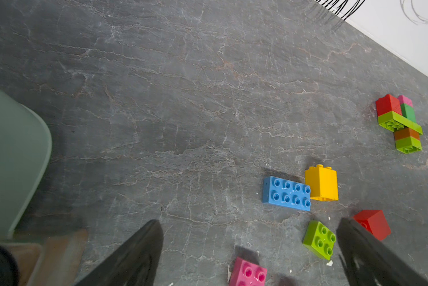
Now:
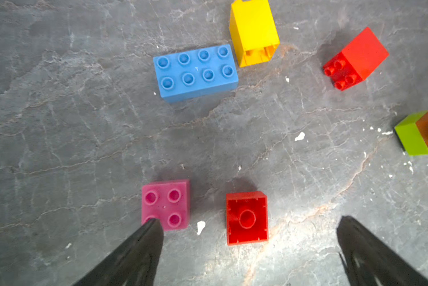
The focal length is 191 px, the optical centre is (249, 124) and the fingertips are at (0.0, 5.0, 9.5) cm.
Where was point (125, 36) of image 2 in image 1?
[252, 150]
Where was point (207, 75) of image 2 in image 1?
[296, 201]
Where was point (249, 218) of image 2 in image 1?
out of view
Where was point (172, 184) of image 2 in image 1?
[260, 267]
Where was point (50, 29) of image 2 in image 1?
[216, 128]
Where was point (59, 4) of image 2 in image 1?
[225, 117]
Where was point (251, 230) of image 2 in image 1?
out of view
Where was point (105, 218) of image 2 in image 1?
[200, 272]
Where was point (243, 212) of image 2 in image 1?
out of view
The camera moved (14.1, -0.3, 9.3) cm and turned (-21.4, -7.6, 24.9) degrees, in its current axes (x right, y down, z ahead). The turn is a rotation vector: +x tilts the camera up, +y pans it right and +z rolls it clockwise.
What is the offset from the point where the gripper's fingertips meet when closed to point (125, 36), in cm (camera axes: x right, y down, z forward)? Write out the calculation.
In image 1: (252, 150)
Lens distortion: small
Without the rotation = (252, 150) rotated by (21.4, 7.6, -24.9) degrees = (273, 70)
Shift in x = 273 - 125 = 148 px
Pixels from centre = 273 - 249 = 24 px
Depth = (focal length * move right - pixels from centre * move ahead) / shift = (191 * 14.1 - 24 * 9.3) / 148 = (2693.1 - 223.2) / 148 = 2469.9 / 148 = 16.7 cm
Right of the camera ~ -10.8 cm
Down from the camera ~ -7.2 cm
Offset = (right, down, depth) - fingertips = (-10.8, -7.2, 16.7) - (0.0, 5.0, 9.5) = (-10.8, -12.2, 7.2) cm
Is that point where the fingertips would close? no
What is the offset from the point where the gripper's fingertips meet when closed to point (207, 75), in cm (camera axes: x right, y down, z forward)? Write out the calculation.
In image 1: (296, 201)
Lens distortion: small
Without the rotation = (296, 201) rotated by (21.4, 7.6, -24.9) degrees = (333, 98)
Shift in x = 333 - 207 = 126 px
Pixels from centre = 333 - 249 = 84 px
Depth = (focal length * move right - pixels from centre * move ahead) / shift = (191 * 14.1 - 84 * 9.3) / 126 = (2693.1 - 781.2) / 126 = 1911.9 / 126 = 15.2 cm
Right of the camera ~ -3.3 cm
Down from the camera ~ -3.6 cm
Offset = (right, down, depth) - fingertips = (-3.3, -3.6, 15.2) - (0.0, 5.0, 9.5) = (-3.3, -8.6, 5.7) cm
Is that point where the fingertips would close? no
